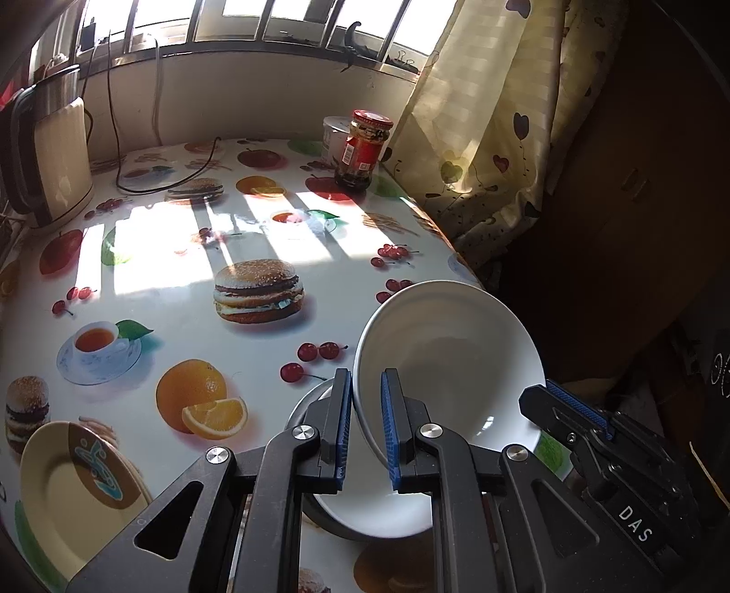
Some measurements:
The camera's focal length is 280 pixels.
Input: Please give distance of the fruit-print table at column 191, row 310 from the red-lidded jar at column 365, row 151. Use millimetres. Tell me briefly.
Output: It comes to 340 mm.
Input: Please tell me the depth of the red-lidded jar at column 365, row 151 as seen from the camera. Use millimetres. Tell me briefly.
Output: Its depth is about 394 mm.
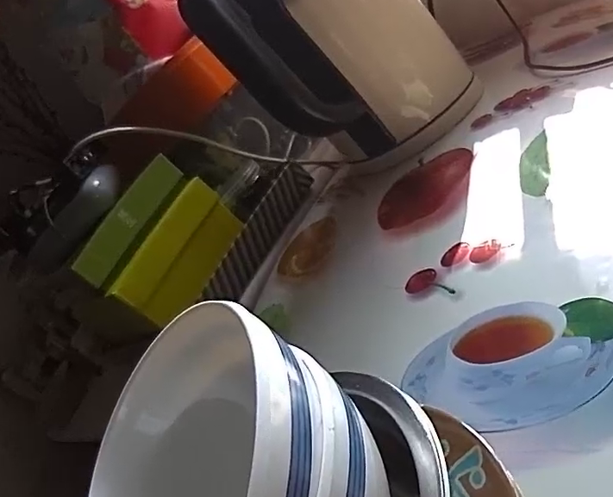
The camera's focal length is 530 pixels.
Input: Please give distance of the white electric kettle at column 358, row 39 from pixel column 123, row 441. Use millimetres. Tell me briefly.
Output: It comes to 337 mm.
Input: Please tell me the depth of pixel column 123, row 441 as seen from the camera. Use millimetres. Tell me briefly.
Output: Its depth is about 175 mm.
